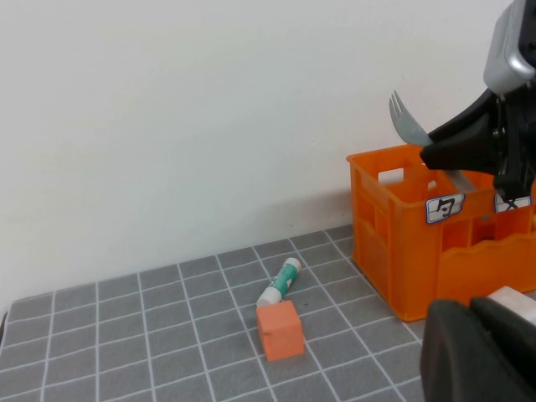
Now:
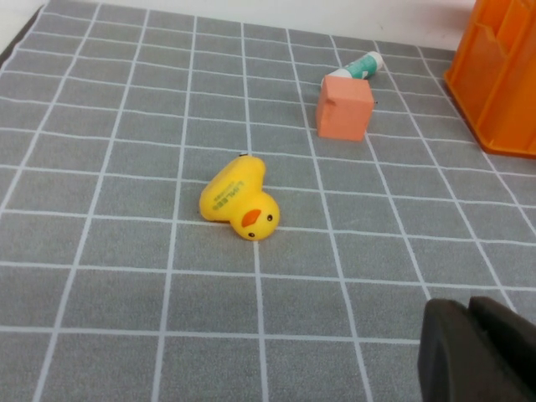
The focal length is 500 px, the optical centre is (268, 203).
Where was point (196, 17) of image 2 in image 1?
[138, 273]
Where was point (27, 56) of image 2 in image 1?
[5, 377]
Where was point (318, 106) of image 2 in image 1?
[259, 335]
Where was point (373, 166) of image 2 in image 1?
[319, 375]
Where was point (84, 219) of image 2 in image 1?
out of view
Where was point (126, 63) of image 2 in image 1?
[91, 349]
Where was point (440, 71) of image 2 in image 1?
[349, 249]
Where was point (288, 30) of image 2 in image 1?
[217, 256]
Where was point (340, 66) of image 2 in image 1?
[268, 278]
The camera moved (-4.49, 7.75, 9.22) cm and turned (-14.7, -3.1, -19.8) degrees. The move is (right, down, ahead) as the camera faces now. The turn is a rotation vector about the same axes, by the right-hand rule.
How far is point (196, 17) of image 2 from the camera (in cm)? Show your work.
Match in image 1: (138, 273)
Lens distortion: small
With the camera's turn undone = (138, 273) rotated by (14.7, 3.1, 19.8) degrees = (171, 103)
Shift in y = 103 - 17 = 86 px
Pixels from centre = 103 - 203 = -100 px
Depth = (focal length * move down - pixels from centre * move ahead) / shift = (500 * 7.75 - (-100) * 9.22) / 86 = (3875 - (-922)) / 86 = 4797 / 86 = 55.8 cm
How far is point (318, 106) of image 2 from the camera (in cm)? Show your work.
Match in image 1: (259, 335)
Lens distortion: small
With the camera's turn undone = (259, 335) rotated by (14.7, 3.1, 19.8) degrees = (264, 200)
Shift in y = 200 - 106 = 94 px
Pixels from centre = 200 - 203 = -3 px
Depth = (focal length * move down - pixels from centre * move ahead) / shift = (500 * 7.75 - (-3) * 9.22) / 94 = (3875 - (-27.66)) / 94 = 3902.66 / 94 = 41.5 cm
